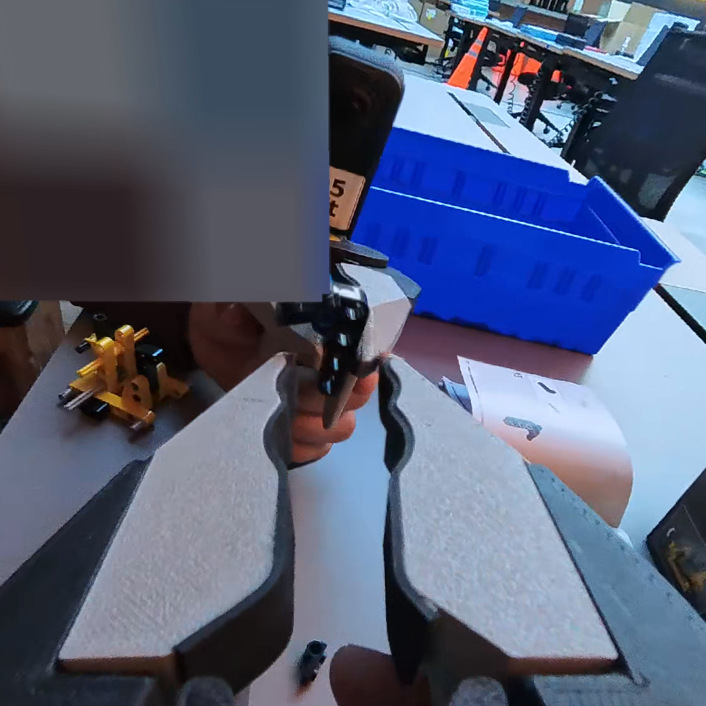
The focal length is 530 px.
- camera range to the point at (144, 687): 6 cm.
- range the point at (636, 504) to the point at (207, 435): 33 cm.
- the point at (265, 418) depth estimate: 10 cm.
